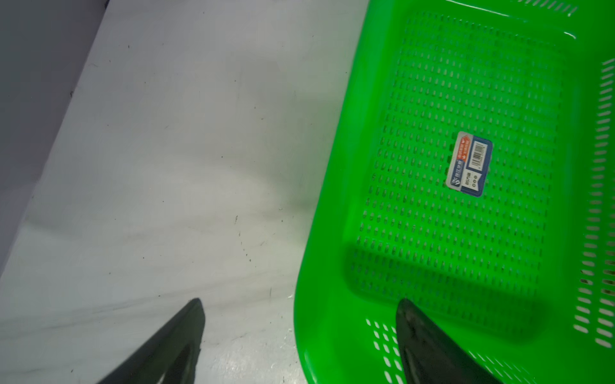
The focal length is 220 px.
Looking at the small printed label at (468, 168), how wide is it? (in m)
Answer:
0.035 meters
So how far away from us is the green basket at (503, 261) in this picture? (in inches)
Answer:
7.6 inches
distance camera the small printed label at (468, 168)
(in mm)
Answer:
205 millimeters
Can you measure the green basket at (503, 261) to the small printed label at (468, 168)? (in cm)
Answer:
8.3 centimeters
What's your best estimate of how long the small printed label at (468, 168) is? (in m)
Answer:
0.053 meters
